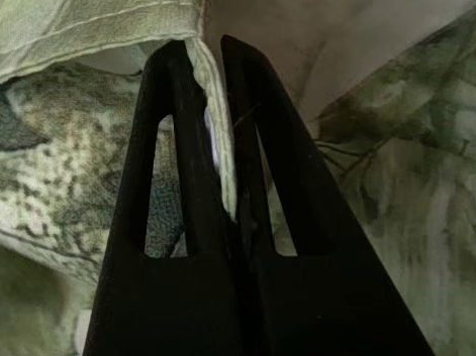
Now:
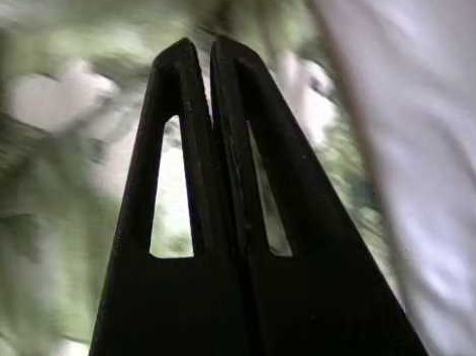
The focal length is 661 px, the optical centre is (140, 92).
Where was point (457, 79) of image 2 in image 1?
out of view
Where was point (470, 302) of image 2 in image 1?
out of view
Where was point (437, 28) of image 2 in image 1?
out of view
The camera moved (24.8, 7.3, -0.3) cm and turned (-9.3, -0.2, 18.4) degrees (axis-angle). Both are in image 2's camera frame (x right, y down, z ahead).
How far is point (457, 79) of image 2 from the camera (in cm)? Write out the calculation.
In image 1: out of view, so can't triangulate
Depth by eye ≈ 34.8 cm
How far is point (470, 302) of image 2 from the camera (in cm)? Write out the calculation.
In image 1: out of view, so can't triangulate
Depth by eye ≈ 33.6 cm
